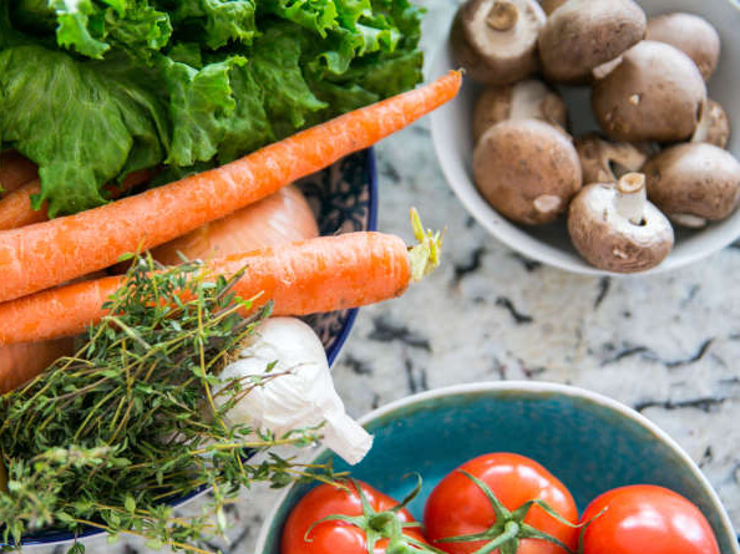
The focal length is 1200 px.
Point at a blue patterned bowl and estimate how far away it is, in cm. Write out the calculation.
Location: (334, 214)
Endpoints: (50, 543), (374, 159)
Size in the image = sqrt((374 - 50)**2 + (543 - 159)**2) = 502 px
True size ~ 21.5 cm
Depth = focal length * true size / size in the image = 1200 * 21.5 / 502 = 51.4 cm
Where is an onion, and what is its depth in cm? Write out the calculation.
Location: (246, 229)
Endpoints: (153, 257), (310, 209)
Size in the image = sqrt((310 - 153)**2 + (257 - 209)**2) = 164 px
True size ~ 6.8 cm
Depth = focal length * true size / size in the image = 1200 * 6.8 / 164 = 49.8 cm
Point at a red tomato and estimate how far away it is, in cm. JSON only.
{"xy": [479, 517], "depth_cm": 45.5}
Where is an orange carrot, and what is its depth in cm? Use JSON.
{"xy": [107, 225], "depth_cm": 47.0}
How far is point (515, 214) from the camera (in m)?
0.513
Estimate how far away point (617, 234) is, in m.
0.486
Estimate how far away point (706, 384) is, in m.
0.530
